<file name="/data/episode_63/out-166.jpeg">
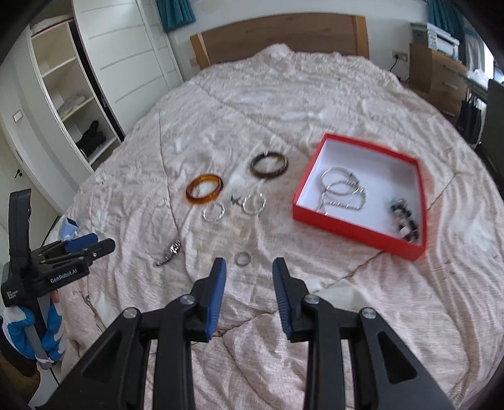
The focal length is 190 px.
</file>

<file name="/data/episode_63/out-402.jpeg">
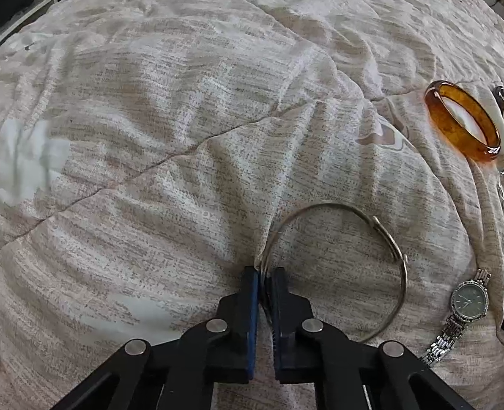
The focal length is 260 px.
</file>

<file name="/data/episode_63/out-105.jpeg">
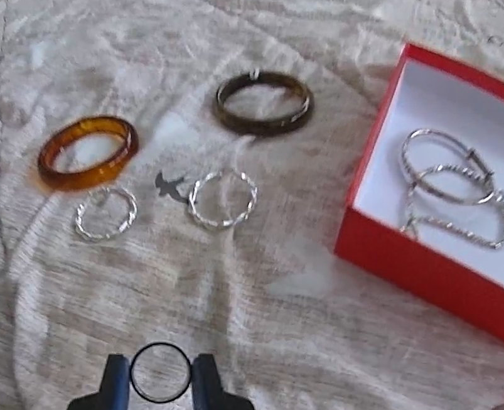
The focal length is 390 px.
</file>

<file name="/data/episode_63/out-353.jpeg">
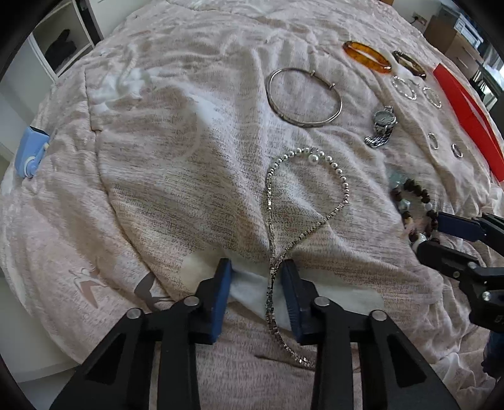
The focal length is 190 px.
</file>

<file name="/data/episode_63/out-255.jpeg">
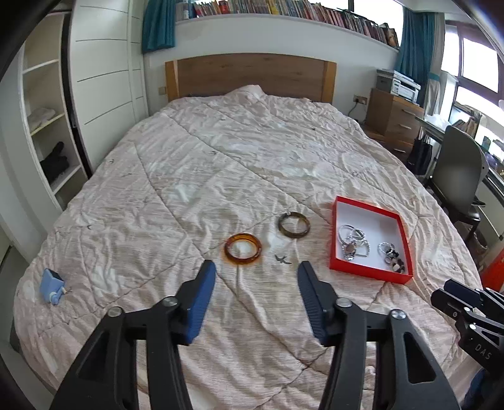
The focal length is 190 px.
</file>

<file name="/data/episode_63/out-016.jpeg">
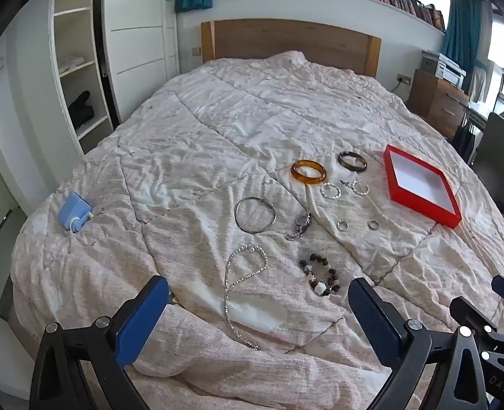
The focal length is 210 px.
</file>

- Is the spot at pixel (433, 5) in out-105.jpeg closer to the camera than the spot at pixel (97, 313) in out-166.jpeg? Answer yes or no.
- no
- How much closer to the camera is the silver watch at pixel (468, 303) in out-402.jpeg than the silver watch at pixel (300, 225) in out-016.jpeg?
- 250 millimeters
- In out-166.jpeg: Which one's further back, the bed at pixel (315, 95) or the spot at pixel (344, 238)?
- the bed at pixel (315, 95)
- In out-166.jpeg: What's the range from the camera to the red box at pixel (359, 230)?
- 217 millimeters
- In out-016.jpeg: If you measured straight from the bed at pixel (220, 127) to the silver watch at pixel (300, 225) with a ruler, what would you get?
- 404 millimeters
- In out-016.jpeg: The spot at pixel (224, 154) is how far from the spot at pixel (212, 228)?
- 213 millimeters
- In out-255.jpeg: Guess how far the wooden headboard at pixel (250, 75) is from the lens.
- 1386 millimeters
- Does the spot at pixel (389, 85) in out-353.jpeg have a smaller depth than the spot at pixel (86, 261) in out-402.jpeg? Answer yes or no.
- no
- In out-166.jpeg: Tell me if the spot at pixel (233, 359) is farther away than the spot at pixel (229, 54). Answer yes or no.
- no
